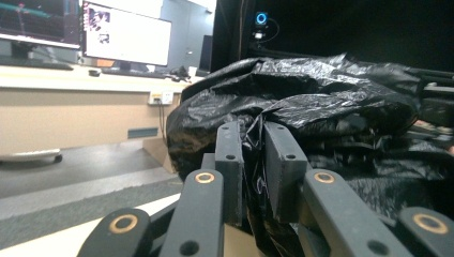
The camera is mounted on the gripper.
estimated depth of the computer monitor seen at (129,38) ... 170 centimeters
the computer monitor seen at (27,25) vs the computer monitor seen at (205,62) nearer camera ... The computer monitor seen at (27,25)
